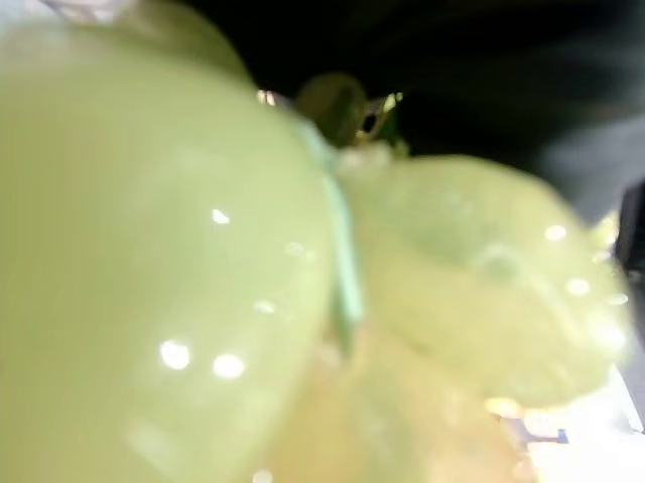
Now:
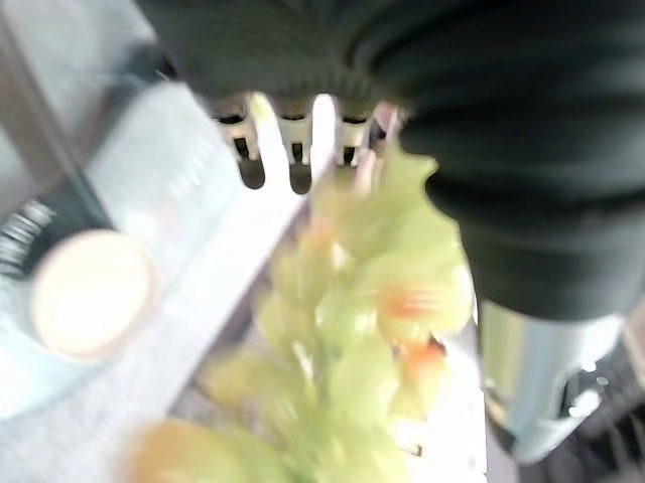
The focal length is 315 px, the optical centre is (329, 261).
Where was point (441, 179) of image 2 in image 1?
on the gripper
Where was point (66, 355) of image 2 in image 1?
out of view
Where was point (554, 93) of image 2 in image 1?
on the gripper
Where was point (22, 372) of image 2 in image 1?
out of view
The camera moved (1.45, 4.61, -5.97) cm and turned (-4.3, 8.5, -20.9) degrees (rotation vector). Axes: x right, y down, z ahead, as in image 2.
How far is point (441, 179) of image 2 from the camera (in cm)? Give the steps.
In image 1: it moves with the camera, so can't triangulate
Depth by eye ≈ 6.4 cm
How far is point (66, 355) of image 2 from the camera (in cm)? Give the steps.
In image 1: out of view, so can't triangulate
Depth by eye ≈ 43.3 cm
